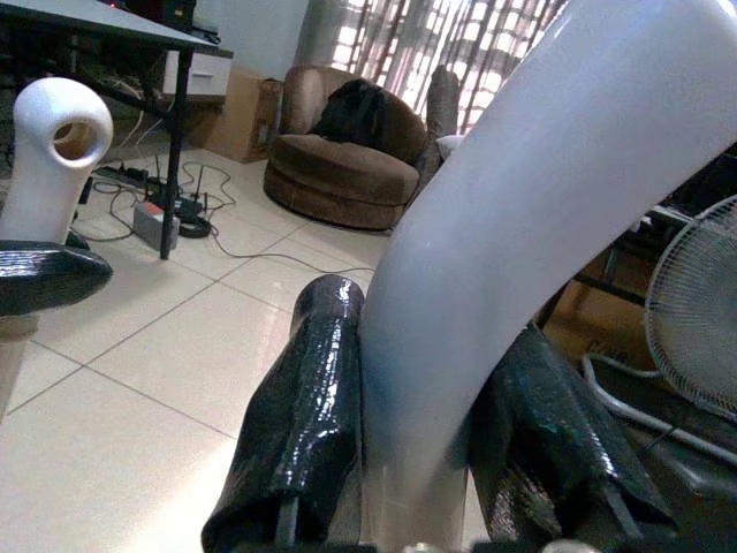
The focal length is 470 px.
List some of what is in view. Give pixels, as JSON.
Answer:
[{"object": "white dustpan handle", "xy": [542, 232]}]

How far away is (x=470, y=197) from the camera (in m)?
0.06

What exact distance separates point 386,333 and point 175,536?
85.5 cm

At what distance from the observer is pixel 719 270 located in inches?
32.59

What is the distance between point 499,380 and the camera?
63 millimetres

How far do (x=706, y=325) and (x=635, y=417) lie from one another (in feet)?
0.71

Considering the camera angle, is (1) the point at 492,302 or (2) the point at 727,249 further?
(2) the point at 727,249

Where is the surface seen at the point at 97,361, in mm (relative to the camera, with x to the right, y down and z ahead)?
(-577, 184, 990)

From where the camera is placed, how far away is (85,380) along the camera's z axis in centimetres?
93.9

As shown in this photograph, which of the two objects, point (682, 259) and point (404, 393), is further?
point (682, 259)

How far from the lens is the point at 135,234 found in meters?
1.48

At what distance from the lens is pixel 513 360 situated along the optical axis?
6.5cm

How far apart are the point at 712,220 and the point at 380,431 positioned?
96.6cm

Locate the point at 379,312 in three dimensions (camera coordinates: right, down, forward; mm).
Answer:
(2, 6, 67)

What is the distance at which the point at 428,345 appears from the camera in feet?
0.21

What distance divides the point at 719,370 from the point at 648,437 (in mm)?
177

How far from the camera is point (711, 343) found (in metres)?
0.85
